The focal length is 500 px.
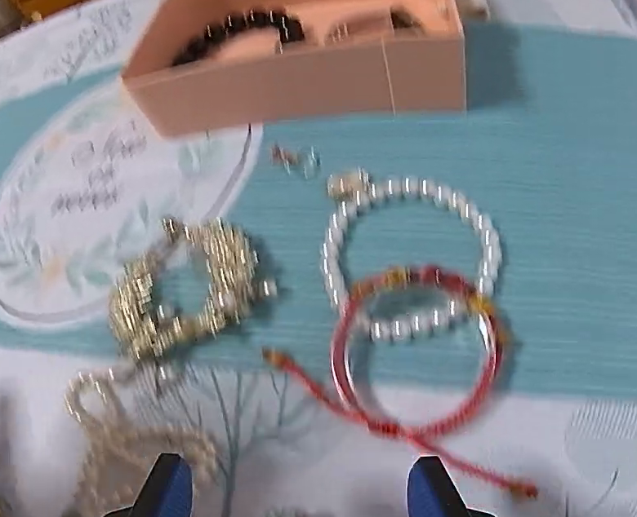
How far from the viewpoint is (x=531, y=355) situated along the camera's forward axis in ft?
0.555

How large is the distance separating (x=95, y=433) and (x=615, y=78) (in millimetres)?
322

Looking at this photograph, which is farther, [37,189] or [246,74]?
[37,189]

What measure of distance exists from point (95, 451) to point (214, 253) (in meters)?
0.099

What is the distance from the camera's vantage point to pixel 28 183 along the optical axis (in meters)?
0.299

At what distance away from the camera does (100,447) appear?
18.6 cm

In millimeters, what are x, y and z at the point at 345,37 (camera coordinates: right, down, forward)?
(17, -132, 276)

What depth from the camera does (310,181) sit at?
0.234m

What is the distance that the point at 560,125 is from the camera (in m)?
0.224

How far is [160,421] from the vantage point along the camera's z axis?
187mm

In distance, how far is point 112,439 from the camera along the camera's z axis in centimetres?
18.7

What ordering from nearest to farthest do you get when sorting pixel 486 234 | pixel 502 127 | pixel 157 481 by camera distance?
pixel 157 481, pixel 486 234, pixel 502 127

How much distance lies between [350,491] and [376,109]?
0.590 feet

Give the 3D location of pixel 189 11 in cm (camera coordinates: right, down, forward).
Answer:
(-8.5, -17.4, 30.8)

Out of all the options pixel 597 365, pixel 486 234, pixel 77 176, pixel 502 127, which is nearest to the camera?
pixel 597 365

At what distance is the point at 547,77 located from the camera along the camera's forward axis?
243 millimetres

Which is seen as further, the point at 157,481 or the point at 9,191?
the point at 9,191

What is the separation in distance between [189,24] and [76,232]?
163mm

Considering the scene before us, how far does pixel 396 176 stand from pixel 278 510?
15.0 centimetres

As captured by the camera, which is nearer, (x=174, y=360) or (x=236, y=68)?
(x=174, y=360)

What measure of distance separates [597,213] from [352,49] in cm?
12.9

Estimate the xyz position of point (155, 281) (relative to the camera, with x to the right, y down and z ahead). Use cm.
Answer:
(-7.5, 0.9, 22.4)

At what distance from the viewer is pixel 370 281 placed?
0.184 meters
